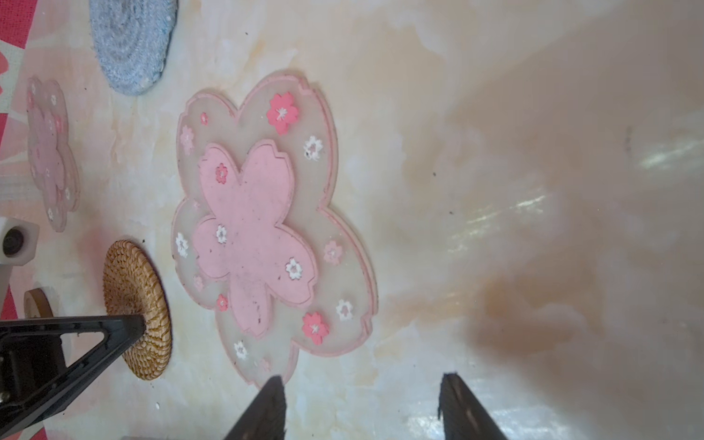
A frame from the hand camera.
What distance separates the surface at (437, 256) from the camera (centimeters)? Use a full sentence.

The camera sees the surface at (437, 256) at a depth of 10.9 centimeters.

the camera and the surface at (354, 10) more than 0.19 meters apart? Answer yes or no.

no

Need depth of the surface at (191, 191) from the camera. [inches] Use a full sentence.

Measured from the camera, the surface at (191, 191) is 7.6 inches away.

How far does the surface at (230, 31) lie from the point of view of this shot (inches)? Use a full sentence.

From where the picture was taken, the surface at (230, 31) is about 6.2 inches away.

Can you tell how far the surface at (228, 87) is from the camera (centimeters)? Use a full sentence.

The range from the camera to the surface at (228, 87) is 16.3 centimeters.

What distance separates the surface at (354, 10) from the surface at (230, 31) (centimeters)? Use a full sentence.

The real-world distance between the surface at (354, 10) and the surface at (230, 31) is approximately 7.5 centimeters.

